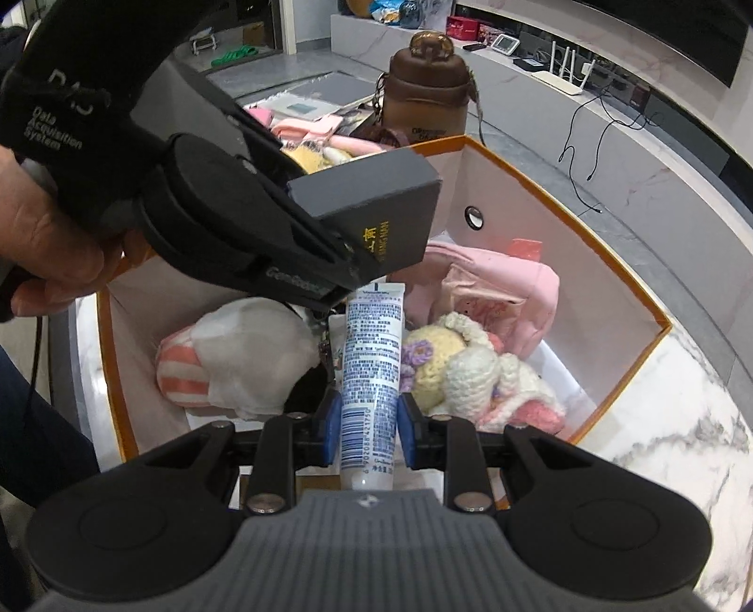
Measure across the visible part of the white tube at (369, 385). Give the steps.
Physical size: about 2.2 cm
Edges: (342, 384), (398, 387)
Size in the image = sqrt((398 - 342)^2 + (387 - 384)^2) = 56 px
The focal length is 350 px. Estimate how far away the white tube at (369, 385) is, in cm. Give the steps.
Distance from the camera = focal length * physical size / size in the image = 350 * 2.2 / 56 = 13.8 cm
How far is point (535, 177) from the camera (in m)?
1.107
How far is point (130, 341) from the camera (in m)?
0.187
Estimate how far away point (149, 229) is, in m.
0.071
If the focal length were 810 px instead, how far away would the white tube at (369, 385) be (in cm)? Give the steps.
Distance from the camera = focal length * physical size / size in the image = 810 * 2.2 / 56 = 31.8 cm
